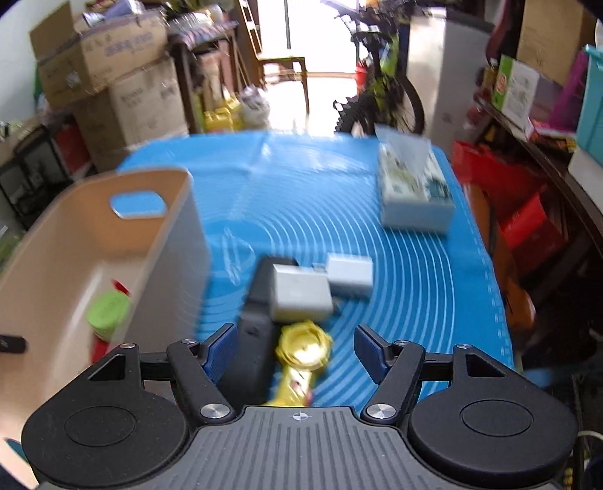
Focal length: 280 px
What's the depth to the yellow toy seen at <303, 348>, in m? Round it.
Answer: 0.22 m
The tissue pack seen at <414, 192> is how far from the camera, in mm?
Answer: 300 mm
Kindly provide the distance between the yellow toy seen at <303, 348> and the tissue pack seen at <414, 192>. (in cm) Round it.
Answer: 21 cm
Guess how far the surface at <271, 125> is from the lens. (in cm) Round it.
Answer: 162 cm
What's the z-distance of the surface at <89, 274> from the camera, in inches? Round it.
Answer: 12 in
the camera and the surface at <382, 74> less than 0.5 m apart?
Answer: no
